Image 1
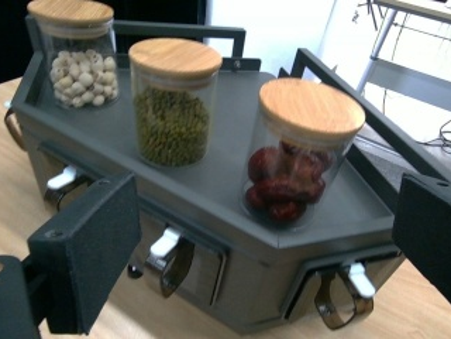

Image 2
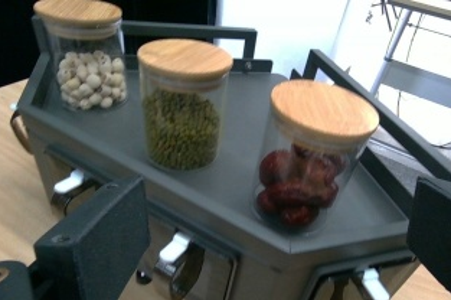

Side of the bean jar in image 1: right.
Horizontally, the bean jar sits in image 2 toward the right.
